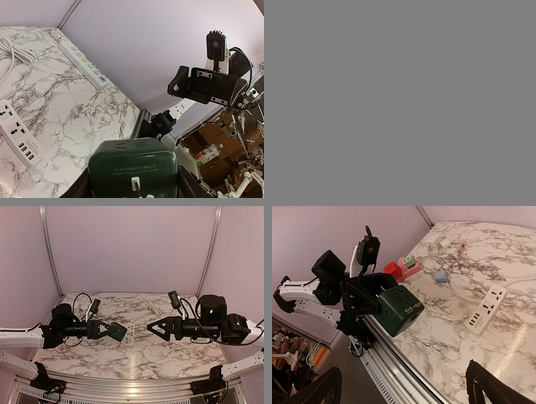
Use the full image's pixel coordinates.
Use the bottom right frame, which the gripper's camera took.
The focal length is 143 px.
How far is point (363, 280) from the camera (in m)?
0.261
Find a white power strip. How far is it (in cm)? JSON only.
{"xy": [486, 309], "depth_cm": 33.6}
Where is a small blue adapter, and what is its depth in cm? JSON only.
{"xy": [441, 276], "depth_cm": 50.4}
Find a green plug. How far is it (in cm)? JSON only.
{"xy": [398, 309], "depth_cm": 19.7}
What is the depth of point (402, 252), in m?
0.851
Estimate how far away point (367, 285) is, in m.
0.272
